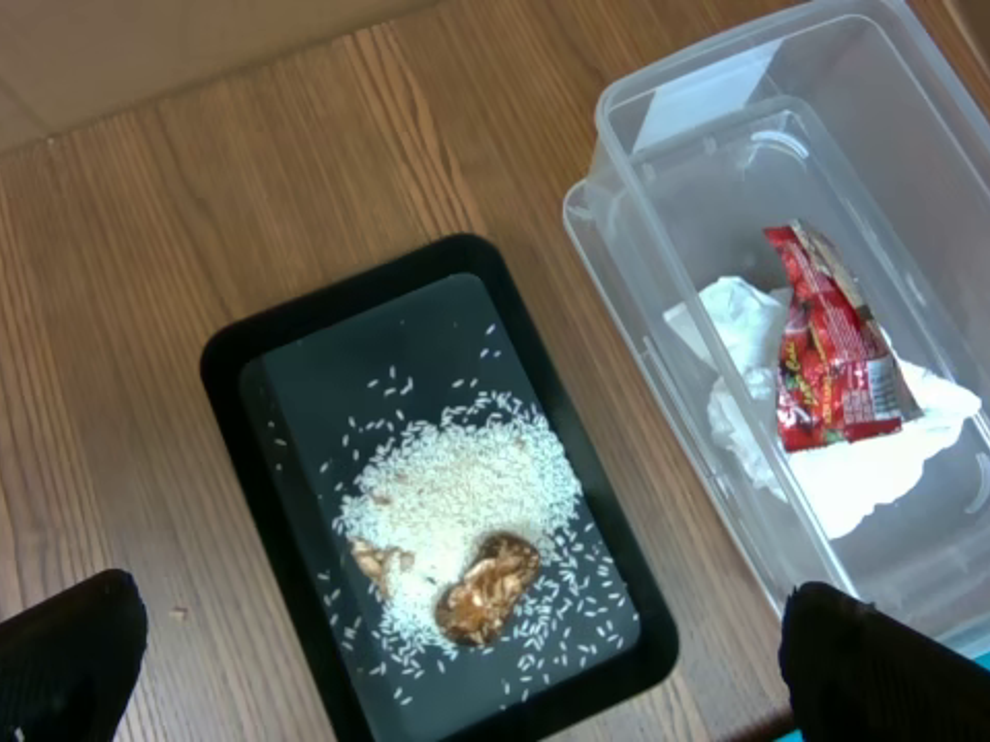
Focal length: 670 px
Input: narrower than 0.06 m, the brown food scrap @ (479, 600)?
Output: Yes
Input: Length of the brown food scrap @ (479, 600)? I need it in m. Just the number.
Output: 0.069
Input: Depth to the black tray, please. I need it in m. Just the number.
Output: 0.423
